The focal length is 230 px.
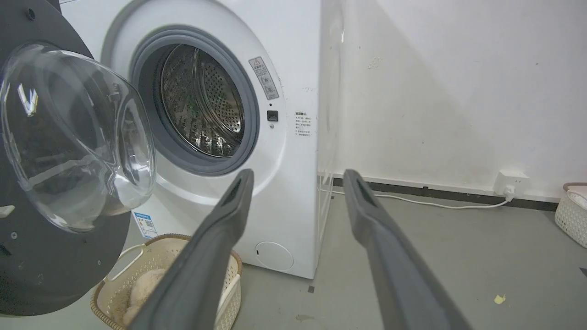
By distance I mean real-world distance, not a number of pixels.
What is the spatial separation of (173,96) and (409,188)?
3.125ft

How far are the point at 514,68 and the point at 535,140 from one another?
11.04 inches

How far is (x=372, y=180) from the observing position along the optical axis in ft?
3.271

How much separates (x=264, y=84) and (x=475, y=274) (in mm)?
789

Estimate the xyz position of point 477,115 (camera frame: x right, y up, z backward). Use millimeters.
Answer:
(667, 168, -791)

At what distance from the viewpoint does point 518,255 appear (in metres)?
0.681

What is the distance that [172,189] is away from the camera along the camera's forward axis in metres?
0.623

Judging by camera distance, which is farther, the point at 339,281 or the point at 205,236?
the point at 339,281

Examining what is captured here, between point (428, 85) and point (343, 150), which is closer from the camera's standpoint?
point (428, 85)

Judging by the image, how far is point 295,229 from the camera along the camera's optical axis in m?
0.548

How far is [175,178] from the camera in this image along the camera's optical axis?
0.617 m

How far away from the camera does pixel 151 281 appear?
1.654 ft

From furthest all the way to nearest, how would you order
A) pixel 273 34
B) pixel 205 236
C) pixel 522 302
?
pixel 522 302 → pixel 273 34 → pixel 205 236

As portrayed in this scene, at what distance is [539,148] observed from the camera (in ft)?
2.552

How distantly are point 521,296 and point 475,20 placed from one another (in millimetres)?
819

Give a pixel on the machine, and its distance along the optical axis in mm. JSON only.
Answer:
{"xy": [284, 137], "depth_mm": 466}

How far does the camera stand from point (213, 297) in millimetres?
66

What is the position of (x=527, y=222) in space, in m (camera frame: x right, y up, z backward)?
(0.881, -0.229, -0.802)
